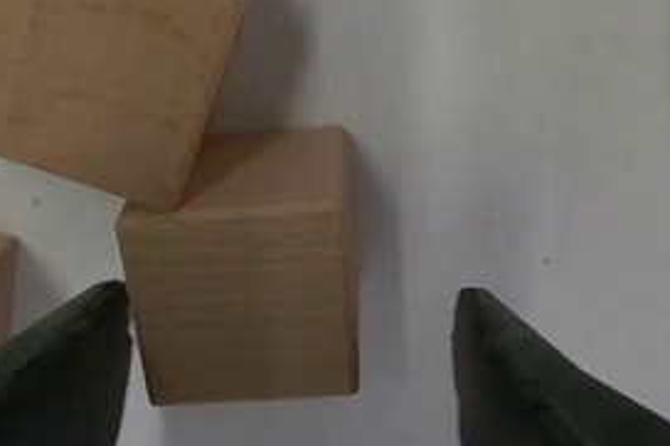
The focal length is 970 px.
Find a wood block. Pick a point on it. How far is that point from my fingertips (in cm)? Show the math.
Where the fingertips would meet: at (288, 307), depth ≈ 14.9 cm
Wood block: at (240, 277), depth ≈ 12.7 cm
Forward = object depth − fingertip depth = 12.7 − 14.9 = -2.2 cm
Right of the fingertips ≈ -0.5 cm
Down from the fingertips ≈ -0.7 cm
Total distance = √(forward² + right² + down²) = √((-2.2)² + (-0.5)² + (-0.7)²) = 2.4 cm
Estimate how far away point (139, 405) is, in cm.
17.1
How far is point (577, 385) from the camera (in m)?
0.101
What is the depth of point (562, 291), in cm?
15.9
